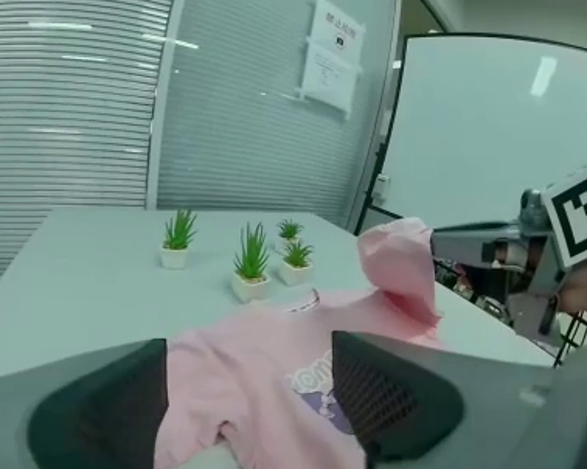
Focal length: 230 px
Prompt: Report the point-to-point distance between pixel (340, 396) and pixel (359, 138). Use cm. Roughly is fine. Number only.
Response: 132

Prompt: which one is more distant pixel (56, 213) or pixel (241, 359)
Response: pixel (56, 213)

Prompt: What depth would a depth sensor at the camera report for pixel (337, 277)? Use cm. Roughly is fine. Number only.
Response: 56

